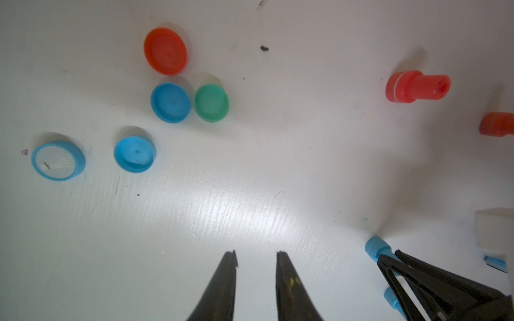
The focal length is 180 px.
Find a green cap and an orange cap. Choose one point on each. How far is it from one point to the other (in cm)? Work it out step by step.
Green cap: at (211, 103), depth ≈ 13.8 cm
Orange cap: at (165, 50), depth ≈ 12.3 cm
Offset across the image ≈ 4.1 cm
Depth offset = 13.8 - 12.3 = 1.5 cm
Straight-line distance = sqrt(offset across the image^2 + depth offset^2) = sqrt(4.1^2 + 1.5^2) = 4.4 cm
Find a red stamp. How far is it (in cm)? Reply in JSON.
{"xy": [416, 86], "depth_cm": 15.1}
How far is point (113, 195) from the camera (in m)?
0.144
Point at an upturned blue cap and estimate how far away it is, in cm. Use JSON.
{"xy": [58, 161], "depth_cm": 12.4}
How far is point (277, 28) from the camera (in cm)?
13.7
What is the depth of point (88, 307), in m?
0.167
